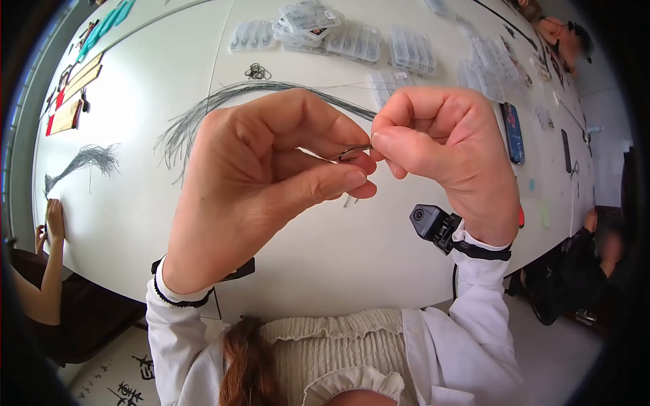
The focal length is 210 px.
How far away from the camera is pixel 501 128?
0.288 m

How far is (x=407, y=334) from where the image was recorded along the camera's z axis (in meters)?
0.175

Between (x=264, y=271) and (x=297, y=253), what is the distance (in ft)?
0.159

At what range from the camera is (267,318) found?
0.800ft

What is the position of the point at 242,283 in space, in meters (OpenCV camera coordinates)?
(-0.103, 0.111, 0.244)

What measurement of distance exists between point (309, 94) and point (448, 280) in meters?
0.375

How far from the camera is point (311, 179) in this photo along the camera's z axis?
0.311 feet

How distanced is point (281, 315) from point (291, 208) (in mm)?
230

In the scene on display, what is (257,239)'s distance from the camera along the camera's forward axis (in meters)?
0.083

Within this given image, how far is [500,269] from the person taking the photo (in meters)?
0.170

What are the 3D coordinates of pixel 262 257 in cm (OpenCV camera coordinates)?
(-7.2, 7.2, 24.3)

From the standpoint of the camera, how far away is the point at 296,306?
257 mm

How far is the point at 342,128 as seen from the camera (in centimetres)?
9.6

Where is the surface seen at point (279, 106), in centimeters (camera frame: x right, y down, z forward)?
(-1.8, -3.9, 8.1)

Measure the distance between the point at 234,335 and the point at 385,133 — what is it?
0.686 feet

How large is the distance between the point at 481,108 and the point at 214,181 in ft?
0.421

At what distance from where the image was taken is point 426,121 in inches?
4.18
